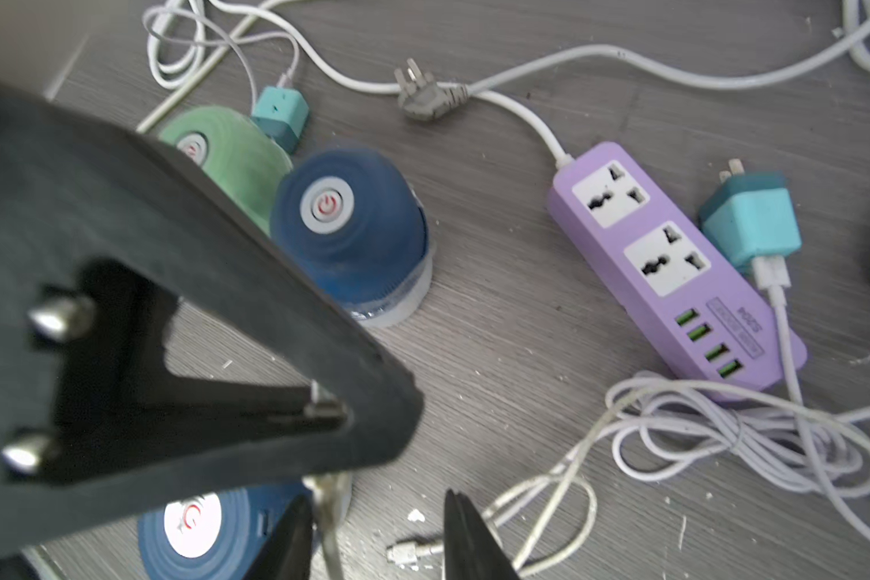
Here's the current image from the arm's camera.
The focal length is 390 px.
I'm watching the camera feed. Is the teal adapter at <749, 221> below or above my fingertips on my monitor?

above

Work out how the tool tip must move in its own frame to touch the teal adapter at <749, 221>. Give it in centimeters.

19.9cm right, 2.4cm up and 14.4cm forward

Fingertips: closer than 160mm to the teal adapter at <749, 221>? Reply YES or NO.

NO

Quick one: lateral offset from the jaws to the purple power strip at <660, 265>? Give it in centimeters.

16.1cm right

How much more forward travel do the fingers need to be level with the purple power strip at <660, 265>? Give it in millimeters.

about 150mm

